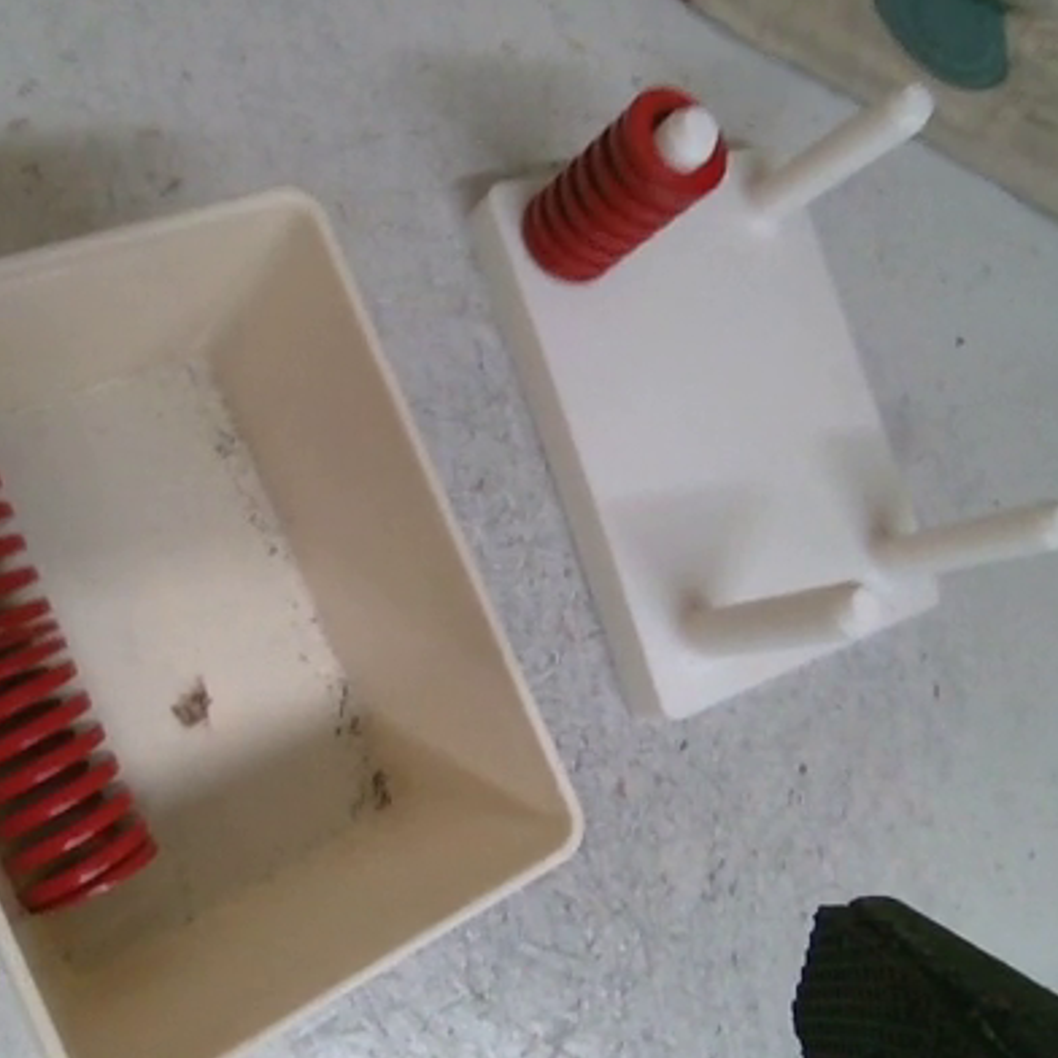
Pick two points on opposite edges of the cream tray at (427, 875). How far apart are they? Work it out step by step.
Actual span ≈ 14.3 cm
Opposite edges: (14, 255), (340, 992)
Span in pixels = √((340 − 14)² + (992 − 255)²) = 806 px
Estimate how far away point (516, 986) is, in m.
0.28
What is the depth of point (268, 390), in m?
0.25
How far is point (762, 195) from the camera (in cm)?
33.1
